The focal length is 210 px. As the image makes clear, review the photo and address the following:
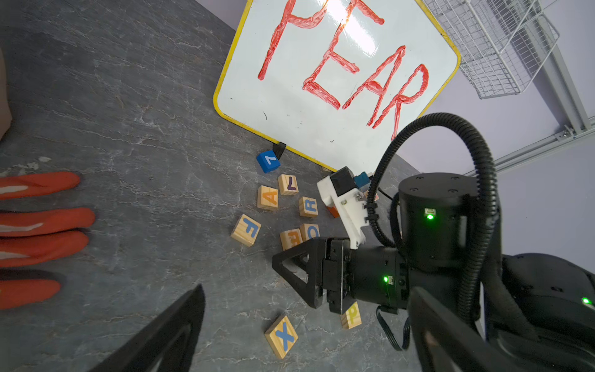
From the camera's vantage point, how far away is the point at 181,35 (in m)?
0.374

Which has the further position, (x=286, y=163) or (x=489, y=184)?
(x=286, y=163)

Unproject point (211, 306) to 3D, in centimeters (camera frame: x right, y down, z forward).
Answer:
(-10.0, 13.1, 23.7)

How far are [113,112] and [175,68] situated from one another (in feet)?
0.409

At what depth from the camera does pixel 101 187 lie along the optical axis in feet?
0.730

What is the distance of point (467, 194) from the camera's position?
143 mm

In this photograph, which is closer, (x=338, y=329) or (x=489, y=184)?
(x=489, y=184)

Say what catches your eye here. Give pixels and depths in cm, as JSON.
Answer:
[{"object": "whiteboard", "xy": [338, 96], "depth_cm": 36.0}, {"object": "blue cube", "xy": [268, 161], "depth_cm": 35.5}, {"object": "block", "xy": [267, 197], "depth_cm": 32.5}]

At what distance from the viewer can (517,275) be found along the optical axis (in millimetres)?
157

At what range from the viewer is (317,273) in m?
0.212

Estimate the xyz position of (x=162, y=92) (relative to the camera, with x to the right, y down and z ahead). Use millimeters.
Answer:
(-203, -125, 307)

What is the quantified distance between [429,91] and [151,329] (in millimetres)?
486

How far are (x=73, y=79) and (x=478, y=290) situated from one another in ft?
1.477

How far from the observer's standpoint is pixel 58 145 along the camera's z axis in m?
0.216

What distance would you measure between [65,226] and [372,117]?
435mm

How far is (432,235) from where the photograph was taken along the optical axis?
0.155 m

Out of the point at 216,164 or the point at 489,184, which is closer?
the point at 489,184

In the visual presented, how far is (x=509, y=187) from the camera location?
0.718 metres
